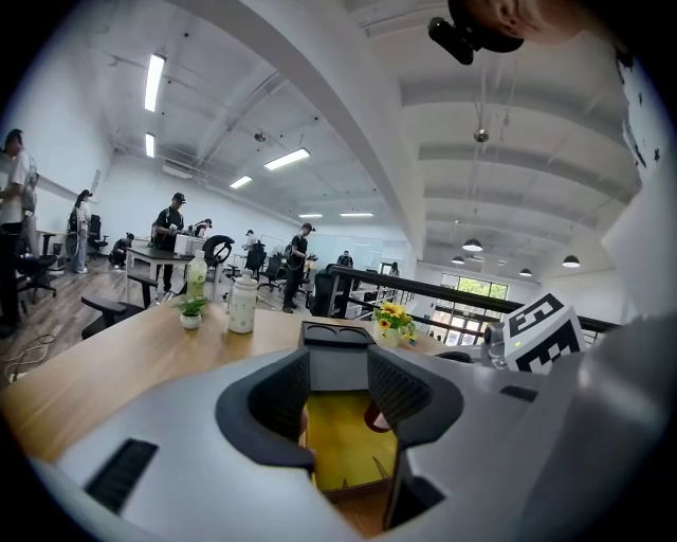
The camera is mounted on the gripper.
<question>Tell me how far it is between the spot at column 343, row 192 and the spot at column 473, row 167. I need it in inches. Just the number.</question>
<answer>145</answer>
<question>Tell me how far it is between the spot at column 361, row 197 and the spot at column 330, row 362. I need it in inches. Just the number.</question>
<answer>215</answer>
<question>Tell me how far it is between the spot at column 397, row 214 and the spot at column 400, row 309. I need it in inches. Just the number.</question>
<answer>100</answer>
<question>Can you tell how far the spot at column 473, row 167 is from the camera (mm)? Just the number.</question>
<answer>2464</answer>
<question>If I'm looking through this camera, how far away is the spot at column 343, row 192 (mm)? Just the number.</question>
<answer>4894</answer>
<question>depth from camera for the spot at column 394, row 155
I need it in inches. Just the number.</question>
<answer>68</answer>
